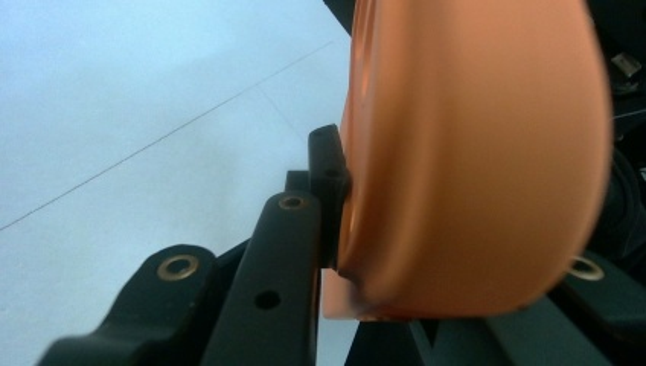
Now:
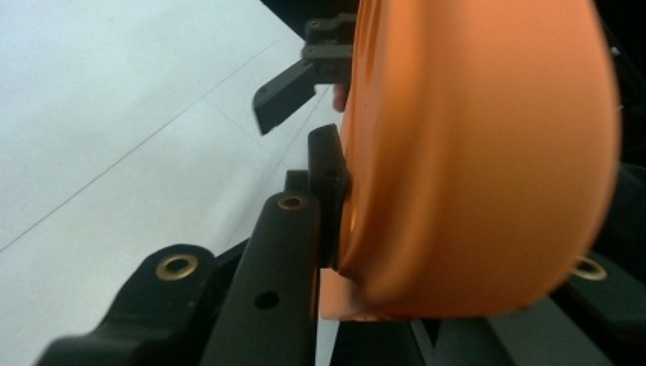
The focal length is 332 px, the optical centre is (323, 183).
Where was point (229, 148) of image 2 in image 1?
[273, 140]
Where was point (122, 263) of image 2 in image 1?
[157, 234]
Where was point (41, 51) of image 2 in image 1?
[118, 14]
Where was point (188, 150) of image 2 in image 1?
[234, 134]
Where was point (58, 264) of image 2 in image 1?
[98, 224]
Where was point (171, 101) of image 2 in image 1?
[226, 83]
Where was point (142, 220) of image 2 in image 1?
[182, 195]
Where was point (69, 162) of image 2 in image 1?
[124, 125]
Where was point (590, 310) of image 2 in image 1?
on the gripper
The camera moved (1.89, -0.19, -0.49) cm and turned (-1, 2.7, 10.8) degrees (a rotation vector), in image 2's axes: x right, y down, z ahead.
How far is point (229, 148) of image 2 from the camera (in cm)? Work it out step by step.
In image 1: (273, 140)
Lens distortion: small
Corrected for the turn = (273, 140) rotated by (1, -2.7, -10.8) degrees = (249, 145)
Parallax in x = 249 - 229 = 20 px
Pixels from centre = 249 - 323 = -74 px
Depth = (focal length * move right - pixels from centre * move ahead) / parallax = (332 * 1.89 - (-74) * (-0.49)) / 20 = (627.48 - 36.26) / 20 = 591.22 / 20 = 29.6 cm
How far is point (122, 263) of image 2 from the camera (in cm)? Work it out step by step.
In image 1: (157, 234)
Lens distortion: small
Corrected for the turn = (157, 234) rotated by (1, -2.7, -10.8) degrees = (150, 262)
Parallax in x = 150 - 122 = 28 px
Pixels from centre = 150 - 323 = -173 px
Depth = (focal length * move right - pixels from centre * move ahead) / parallax = (332 * 1.89 - (-173) * (-0.49)) / 28 = (627.48 - 84.77) / 28 = 542.71 / 28 = 19.4 cm
